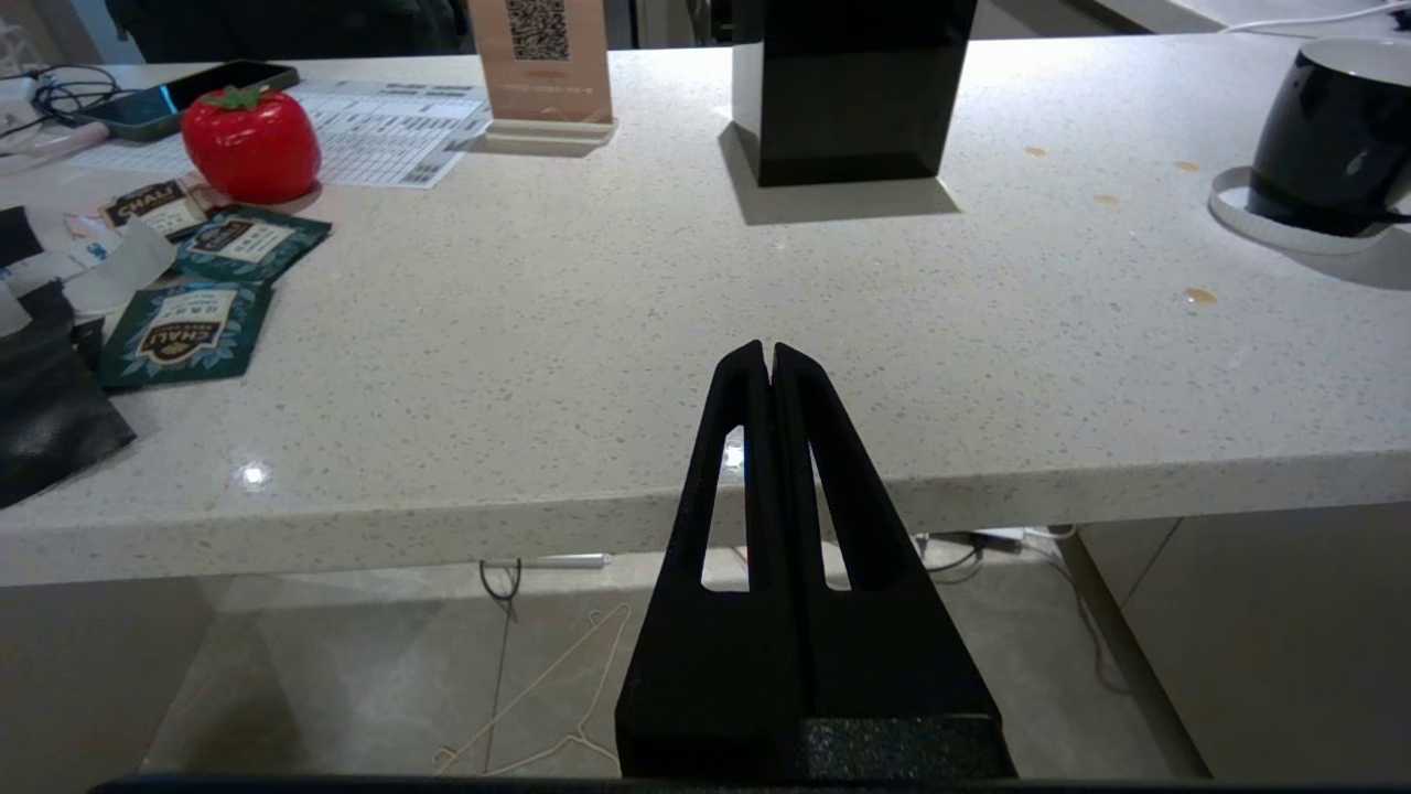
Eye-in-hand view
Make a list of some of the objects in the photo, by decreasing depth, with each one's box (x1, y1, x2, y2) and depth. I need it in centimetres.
- black smartphone: [76, 60, 299, 141]; 60.7 cm
- white printed paper: [71, 81, 491, 189]; 58.7 cm
- white coaster: [1208, 167, 1389, 255]; 47.6 cm
- black box: [733, 0, 977, 186]; 46.6 cm
- red tomato-shaped timer: [181, 87, 321, 204]; 46.5 cm
- green tea bag packet: [176, 206, 332, 282]; 44.3 cm
- white printed paper: [0, 216, 123, 297]; 43.4 cm
- black mug: [1248, 39, 1411, 237]; 41.5 cm
- green tea bag packet: [99, 282, 272, 388]; 37.5 cm
- black plastic bag: [0, 282, 136, 507]; 32.6 cm

